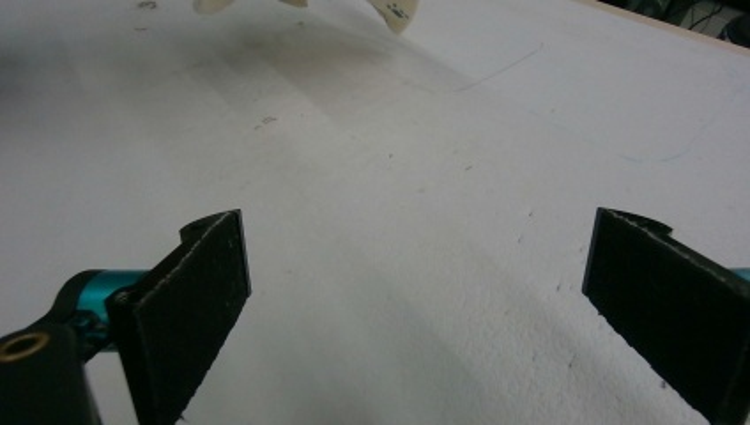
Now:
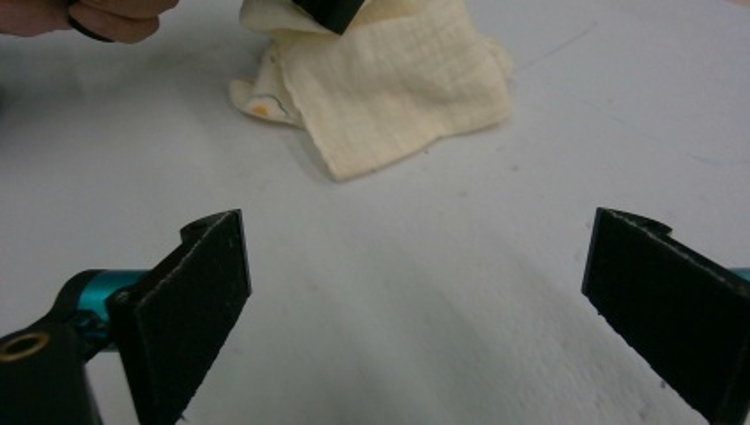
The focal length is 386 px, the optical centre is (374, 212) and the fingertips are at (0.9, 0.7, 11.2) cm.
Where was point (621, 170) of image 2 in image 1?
[562, 169]
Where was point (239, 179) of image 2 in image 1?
[221, 181]
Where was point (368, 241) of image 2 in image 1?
[338, 231]
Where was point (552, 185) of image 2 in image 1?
[501, 181]
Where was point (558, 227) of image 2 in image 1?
[505, 216]
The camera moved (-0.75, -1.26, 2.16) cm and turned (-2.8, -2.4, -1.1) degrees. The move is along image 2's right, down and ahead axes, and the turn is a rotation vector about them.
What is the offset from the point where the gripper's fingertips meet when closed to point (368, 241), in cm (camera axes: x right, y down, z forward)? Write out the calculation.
Match in image 1: (338, 231)
Lens distortion: small
Corrected for the turn = (338, 231) rotated by (2.8, 2.4, 1.1) degrees = (354, 212)
Parallax in y = 212 − 241 = -29 px
Pixels from centre = 212 − 212 = 0 px
Depth = (focal length × move down − pixels from centre × move ahead) / parallax = (386 × (-1.26) − 0 × 2.16) / (-29) = (-486.36 − 0) / (-29) = -486.36 / (-29) = 16.8 cm
Right of the camera = (x − centre x) × depth / focal length = (368 − 374) × 16.8 / 386 = -0.3 cm
Down from the camera = (y − centre y) × depth / focal length = (241 − 212) × 16.8 / 386 = 1.3 cm
From the fingertips = (right, down, depth) − fingertips = (-0.3, 1.3, 16.8) − (0.9, 0.7, 11.2) = (-1.2, 0.6, 5.6) cm
Between the fingers? no
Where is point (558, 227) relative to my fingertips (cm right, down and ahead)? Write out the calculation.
Match in image 1: (505, 216)
Lens distortion: small
Corrected for the turn = (505, 216) rotated by (2.8, 2.4, 1.1) degrees = (523, 200)
Parallax in x = 523 − 558 = -35 px
Pixels from centre = 523 − 374 = 149 px
Depth = (focal length × move right − pixels from centre × move ahead) / parallax = (386 × (-0.75) − 149 × 2.16) / (-35) = (-289.5 − 321.84) / (-35) = -611.34 / (-35) = 17.5 cm
Right of the camera = (x − centre x) × depth / focal length = (558 − 374) × 17.5 / 386 = 8.3 cm
Down from the camera = (y − centre y) × depth / focal length = (227 − 212) × 17.5 / 386 = 0.7 cm
From the fingertips = (right, down, depth) − fingertips = (8.3, 0.7, 17.5) − (0.9, 0.7, 11.2) = (7.4, 0.0, 6.3) cm
Between the fingers? no
